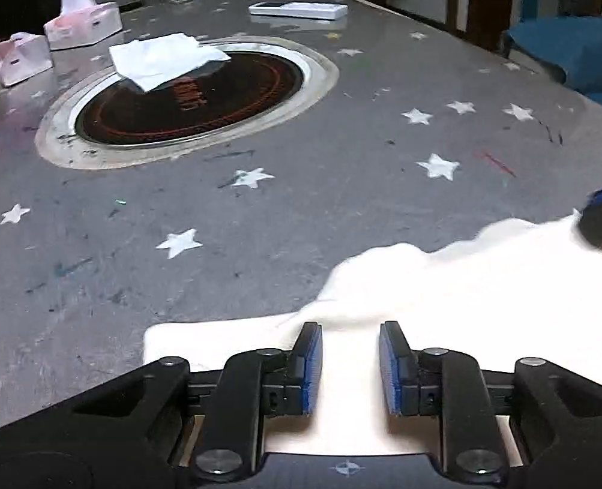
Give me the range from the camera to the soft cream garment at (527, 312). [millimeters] about 171 millimeters
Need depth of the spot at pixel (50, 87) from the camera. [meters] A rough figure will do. about 0.49 meters
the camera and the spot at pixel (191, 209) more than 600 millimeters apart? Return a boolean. false
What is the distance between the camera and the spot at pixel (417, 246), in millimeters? about 221 millimeters
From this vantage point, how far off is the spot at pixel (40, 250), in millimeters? about 245 millimeters
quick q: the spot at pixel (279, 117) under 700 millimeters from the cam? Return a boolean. true
